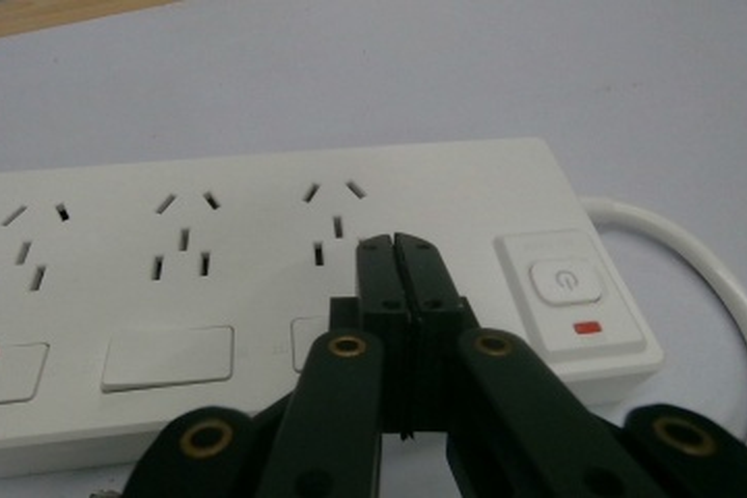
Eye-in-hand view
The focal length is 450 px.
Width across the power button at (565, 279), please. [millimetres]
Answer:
approx. 18 mm
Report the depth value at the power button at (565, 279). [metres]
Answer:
approx. 0.122 m
